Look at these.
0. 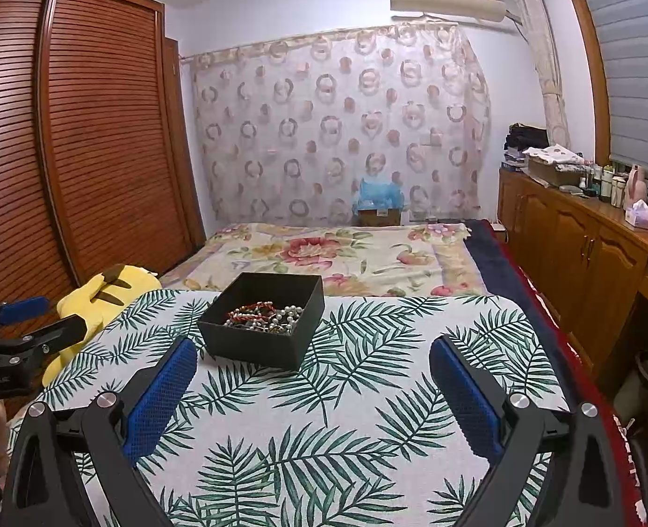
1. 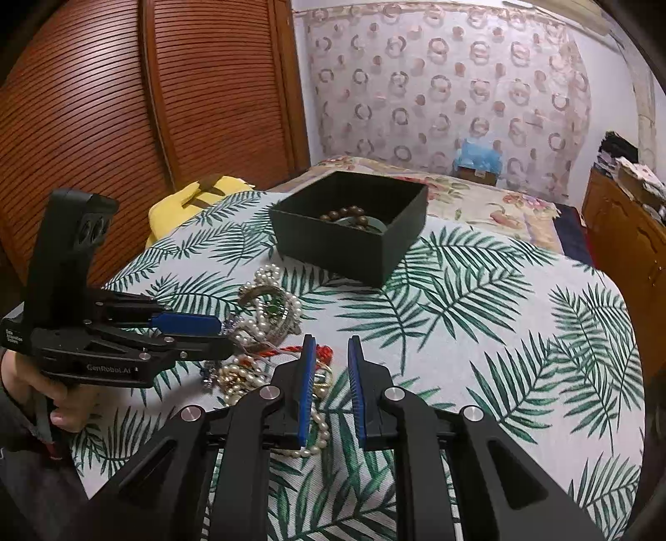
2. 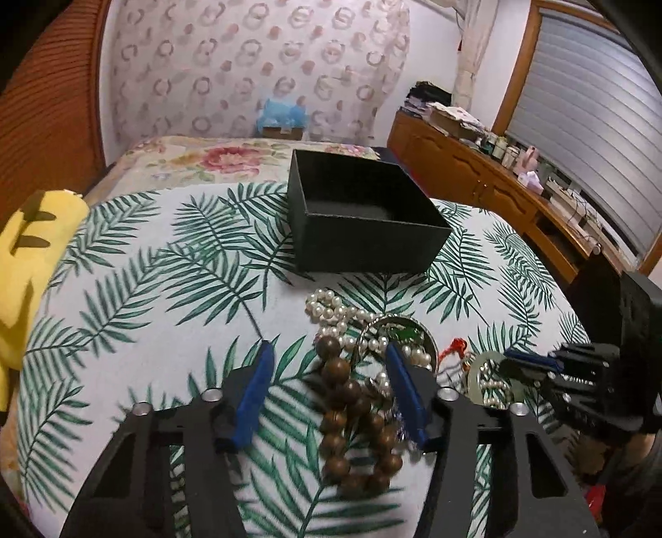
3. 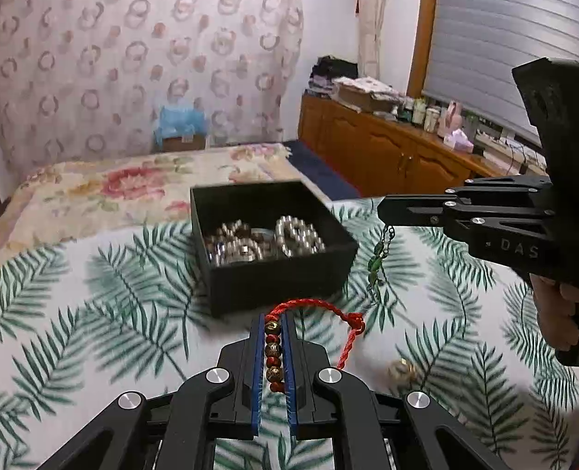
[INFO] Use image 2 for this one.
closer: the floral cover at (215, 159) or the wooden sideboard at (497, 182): The floral cover
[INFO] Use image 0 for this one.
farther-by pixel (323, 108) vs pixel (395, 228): 47 centimetres
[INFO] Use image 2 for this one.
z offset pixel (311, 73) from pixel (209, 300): 128 centimetres
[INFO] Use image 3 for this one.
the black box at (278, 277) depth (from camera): 22 centimetres
